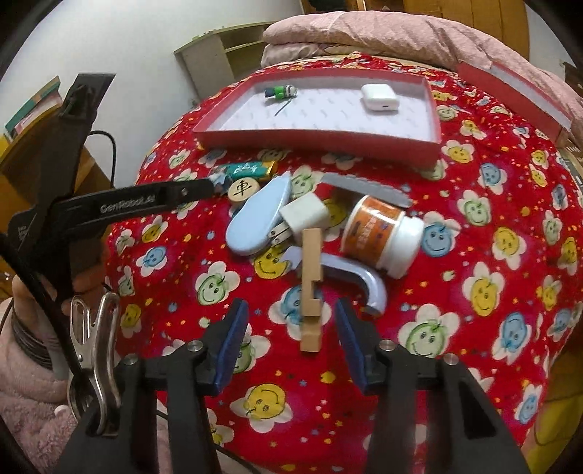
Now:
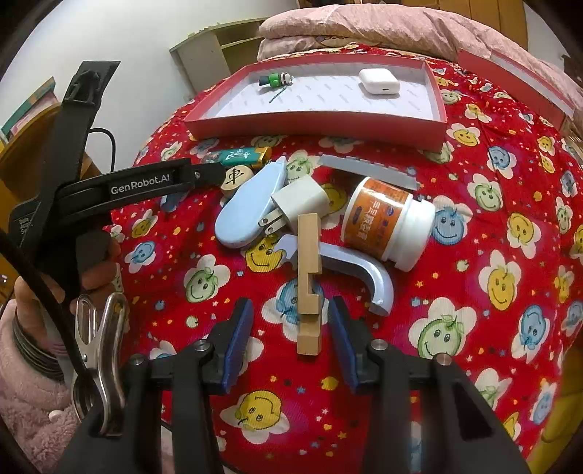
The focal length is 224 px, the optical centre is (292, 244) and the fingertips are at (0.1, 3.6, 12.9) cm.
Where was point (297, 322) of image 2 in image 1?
[300, 323]
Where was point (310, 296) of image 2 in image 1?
[313, 300]
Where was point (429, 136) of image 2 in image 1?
[423, 156]
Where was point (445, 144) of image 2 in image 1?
[439, 161]
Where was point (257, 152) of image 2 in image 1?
[264, 167]
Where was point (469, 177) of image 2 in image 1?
[459, 193]
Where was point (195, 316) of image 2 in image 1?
[207, 317]
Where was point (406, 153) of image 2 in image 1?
[402, 170]
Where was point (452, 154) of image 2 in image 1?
[445, 171]
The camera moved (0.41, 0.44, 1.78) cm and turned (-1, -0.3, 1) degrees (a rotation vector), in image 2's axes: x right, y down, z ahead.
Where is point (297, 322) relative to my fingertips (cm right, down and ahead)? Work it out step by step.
In image 1: (300, 323)
Lens distortion: small
Without the rotation = (300, 323) rotated by (1, 0.3, -1) degrees = (302, 318)
Parallax in x = 302 - 297 = 5 px, too small to triangulate
Estimated depth: about 12.3 cm
Right of the camera: about 0.3 cm
Down from the camera: about 4.5 cm
From the fingertips = (right, down, depth) - fingertips = (0.3, 4.5, 12.3) - (0.1, 3.6, 12.9) = (0.2, 0.9, -0.6) cm
Is that point where the fingertips would close? yes
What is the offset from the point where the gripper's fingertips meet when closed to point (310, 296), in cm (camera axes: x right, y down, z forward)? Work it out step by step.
In image 1: (313, 300)
Lens distortion: small
Without the rotation = (313, 300) rotated by (1, 0.3, -1) degrees = (315, 296)
Parallax in x = 315 - 310 = 5 px, too small to triangulate
Estimated depth: about 11.2 cm
Right of the camera = (x - centre x) * depth / focal length = (310 - 292) * 11.2 / 224 = 0.9 cm
Down from the camera = (y - centre y) * depth / focal length = (296 - 244) * 11.2 / 224 = 2.6 cm
From the fingertips = (right, down, depth) - fingertips = (0.9, 2.6, 11.2) - (0.1, 3.6, 12.9) = (0.8, -1.0, -1.7) cm
Is that point where the fingertips would close? maybe
